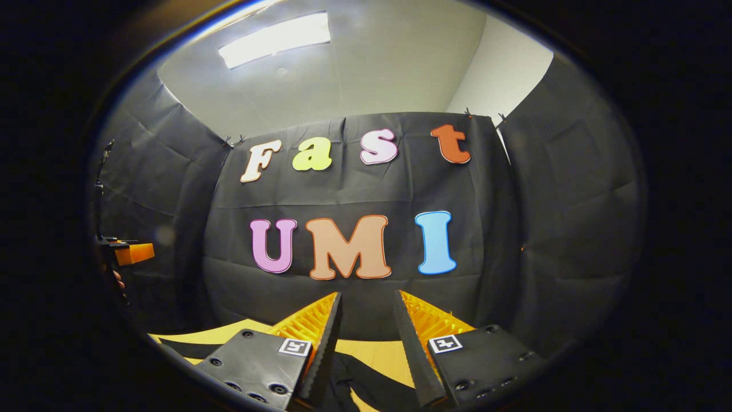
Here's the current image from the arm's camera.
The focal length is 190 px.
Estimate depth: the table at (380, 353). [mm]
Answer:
The depth is 536 millimeters.
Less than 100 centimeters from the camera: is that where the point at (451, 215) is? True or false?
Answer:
True.
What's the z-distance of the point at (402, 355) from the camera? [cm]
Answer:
It's roughly 50.7 centimeters from the lens.
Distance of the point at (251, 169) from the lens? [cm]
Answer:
Maybe 106.8 centimeters.
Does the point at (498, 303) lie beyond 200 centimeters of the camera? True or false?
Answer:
False.
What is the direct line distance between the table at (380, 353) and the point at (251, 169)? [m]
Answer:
Best guess: 1.367 meters.
